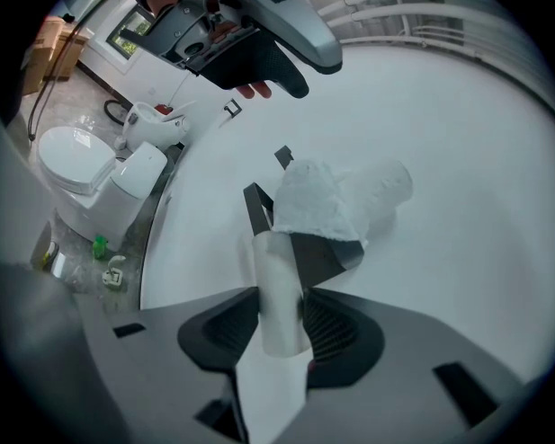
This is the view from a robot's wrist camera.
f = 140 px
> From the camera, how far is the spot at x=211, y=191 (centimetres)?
43.5
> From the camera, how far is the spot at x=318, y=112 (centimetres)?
31.1
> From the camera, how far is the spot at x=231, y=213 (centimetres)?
32.2
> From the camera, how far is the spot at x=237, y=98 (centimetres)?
121.1
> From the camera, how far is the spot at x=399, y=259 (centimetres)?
12.3
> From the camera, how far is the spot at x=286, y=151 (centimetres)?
15.9
